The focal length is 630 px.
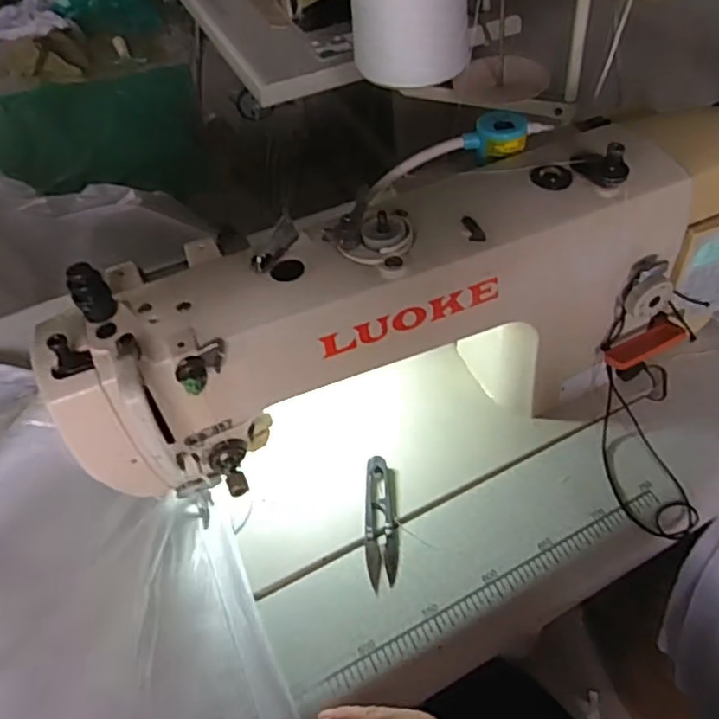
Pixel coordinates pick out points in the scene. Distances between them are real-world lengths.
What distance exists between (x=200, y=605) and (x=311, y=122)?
198.8 centimetres

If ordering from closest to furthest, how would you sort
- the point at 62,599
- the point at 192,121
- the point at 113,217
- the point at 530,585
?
the point at 62,599
the point at 530,585
the point at 113,217
the point at 192,121

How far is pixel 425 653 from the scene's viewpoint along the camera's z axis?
465mm

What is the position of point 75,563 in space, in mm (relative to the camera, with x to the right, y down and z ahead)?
(-181, 129, 448)

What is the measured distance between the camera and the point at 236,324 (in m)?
0.377

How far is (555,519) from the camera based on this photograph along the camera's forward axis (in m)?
0.508

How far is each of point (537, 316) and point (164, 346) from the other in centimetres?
26.7

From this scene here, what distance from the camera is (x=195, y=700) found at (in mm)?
454

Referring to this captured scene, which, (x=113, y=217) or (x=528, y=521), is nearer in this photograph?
(x=528, y=521)

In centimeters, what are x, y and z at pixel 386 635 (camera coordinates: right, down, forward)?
(2.3, 19.4, 47.3)

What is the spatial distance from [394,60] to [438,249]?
1.655 feet

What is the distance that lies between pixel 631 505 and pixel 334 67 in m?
0.863

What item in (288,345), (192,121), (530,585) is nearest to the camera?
(288,345)

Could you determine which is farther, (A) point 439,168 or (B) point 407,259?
(A) point 439,168

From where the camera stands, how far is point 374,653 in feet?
1.530

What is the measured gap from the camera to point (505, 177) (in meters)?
0.433

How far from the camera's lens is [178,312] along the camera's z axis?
381 mm

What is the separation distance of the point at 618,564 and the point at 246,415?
0.318 m

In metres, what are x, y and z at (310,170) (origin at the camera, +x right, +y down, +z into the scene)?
(-0.172, -0.702, 2.271)

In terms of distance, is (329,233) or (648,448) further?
(648,448)

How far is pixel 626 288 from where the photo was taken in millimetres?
472

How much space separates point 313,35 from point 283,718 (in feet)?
3.675

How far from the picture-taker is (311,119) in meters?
2.194
